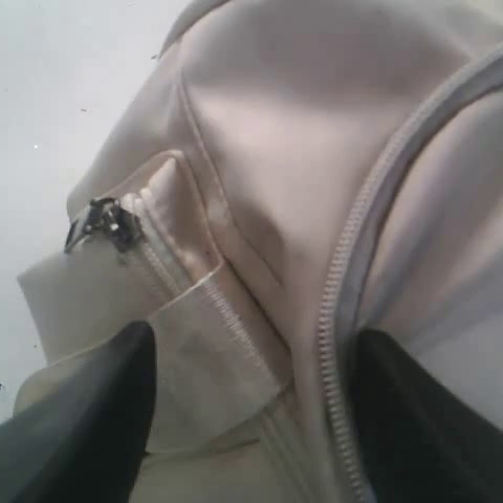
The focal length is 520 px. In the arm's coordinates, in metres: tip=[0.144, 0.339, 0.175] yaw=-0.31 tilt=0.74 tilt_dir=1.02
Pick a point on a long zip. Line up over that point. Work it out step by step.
Long zip: at (344, 263)
Spot straight below the gripper: (255, 367)
Offset right in the picture ≈ 0.014 m
Offset up in the picture ≈ 0.020 m
Picture right, in the arm's axes = (cos(yaw), sin(yaw)) = (cos(-0.31), sin(-0.31)) = (0.952, -0.305)
Picture up, in the arm's axes = (-sin(yaw), cos(yaw)) = (0.305, 0.952)
Move = offset right × picture right + offset up × picture up = 0.014 × (0.952, -0.305) + 0.020 × (0.305, 0.952) = (0.019, 0.015) m
Target = tip + move = (0.144, 0.339) + (0.019, 0.015) = (0.163, 0.354) m
Length of the move = √(0.019² + 0.015²) = 0.024 m
Lined up before the move (within 0.02 m)? 0.024 ≥ 0.02, so no
